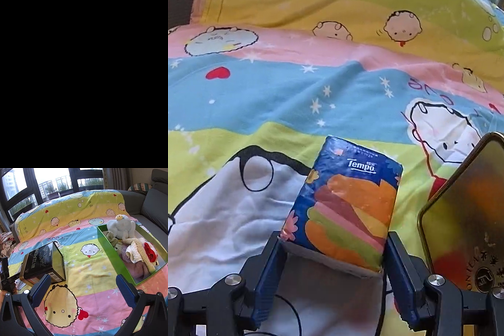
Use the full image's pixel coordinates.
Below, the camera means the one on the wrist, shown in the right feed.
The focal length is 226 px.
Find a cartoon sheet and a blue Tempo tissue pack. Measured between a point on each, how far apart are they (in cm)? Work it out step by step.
Cartoon sheet: at (272, 107), depth ≈ 16.9 cm
Blue Tempo tissue pack: at (350, 208), depth ≈ 10.8 cm
Offset across the image ≈ 9.1 cm
Depth offset = 16.9 − 10.8 = 6.1 cm
Total distance = √(offset across the image² + depth offset²) = √(9.1² + 6.1²) = 11.0 cm
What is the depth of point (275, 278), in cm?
9.1
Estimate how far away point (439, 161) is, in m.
0.186
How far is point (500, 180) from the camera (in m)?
0.080
